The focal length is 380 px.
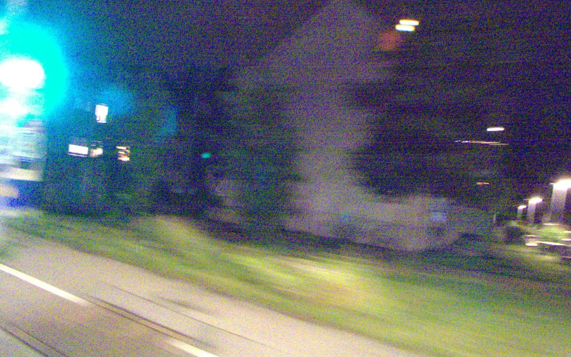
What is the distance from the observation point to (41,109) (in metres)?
8.68

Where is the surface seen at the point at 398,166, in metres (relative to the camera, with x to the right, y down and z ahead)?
(2.22, -0.22, 7.58)

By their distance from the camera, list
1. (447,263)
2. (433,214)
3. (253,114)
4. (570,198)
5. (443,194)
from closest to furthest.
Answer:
(443,194), (253,114), (447,263), (433,214), (570,198)

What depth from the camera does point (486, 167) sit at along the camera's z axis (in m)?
7.26

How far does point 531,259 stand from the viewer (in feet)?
58.5

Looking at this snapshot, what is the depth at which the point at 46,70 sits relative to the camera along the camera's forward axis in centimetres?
870

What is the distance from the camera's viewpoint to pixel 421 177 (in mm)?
7837

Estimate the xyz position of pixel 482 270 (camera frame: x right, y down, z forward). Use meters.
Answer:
(6.48, 2.92, 12.53)

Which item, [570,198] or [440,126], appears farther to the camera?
[570,198]

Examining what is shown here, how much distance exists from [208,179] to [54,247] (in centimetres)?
3229

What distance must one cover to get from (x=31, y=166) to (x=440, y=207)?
54.3 feet

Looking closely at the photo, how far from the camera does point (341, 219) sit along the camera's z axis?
17.0 meters

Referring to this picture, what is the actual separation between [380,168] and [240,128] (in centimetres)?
397

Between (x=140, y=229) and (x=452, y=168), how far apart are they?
6384mm

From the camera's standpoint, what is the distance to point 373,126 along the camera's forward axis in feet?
26.7

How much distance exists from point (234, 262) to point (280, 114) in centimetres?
512

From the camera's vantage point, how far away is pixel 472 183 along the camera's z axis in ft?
24.0

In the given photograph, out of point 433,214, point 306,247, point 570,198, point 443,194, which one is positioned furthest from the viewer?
point 570,198

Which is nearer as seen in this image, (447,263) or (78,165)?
(447,263)

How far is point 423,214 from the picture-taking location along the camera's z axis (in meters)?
15.4

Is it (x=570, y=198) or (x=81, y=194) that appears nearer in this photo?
(x=81, y=194)

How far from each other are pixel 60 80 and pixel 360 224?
24.3m

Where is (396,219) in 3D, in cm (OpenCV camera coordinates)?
(459, 162, 1586)
